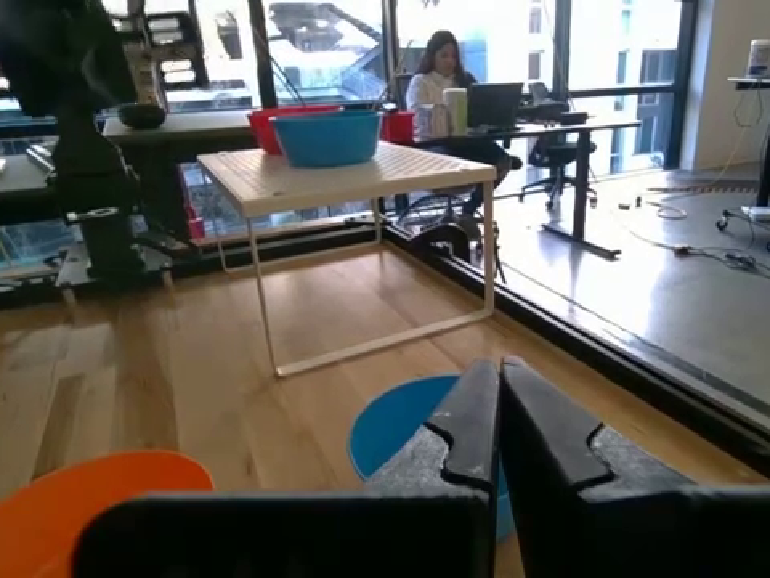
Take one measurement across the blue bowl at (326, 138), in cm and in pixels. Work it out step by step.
Real size ~ 9.8 cm
Edges: (280, 143), (377, 135)
Apparent size = sqrt((377 - 280)**2 + (143 - 135)**2) = 97 px
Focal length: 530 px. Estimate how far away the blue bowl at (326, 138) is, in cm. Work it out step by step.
Distance from the camera = focal length * real size / apparent size = 530 * 9.8 / 97 = 53.5 cm
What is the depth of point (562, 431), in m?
0.074
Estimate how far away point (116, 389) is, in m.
0.441
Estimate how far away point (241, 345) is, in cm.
50.8
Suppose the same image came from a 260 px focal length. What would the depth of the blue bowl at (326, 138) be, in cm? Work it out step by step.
Distance from the camera = focal length * real size / apparent size = 260 * 9.8 / 97 = 26.3 cm
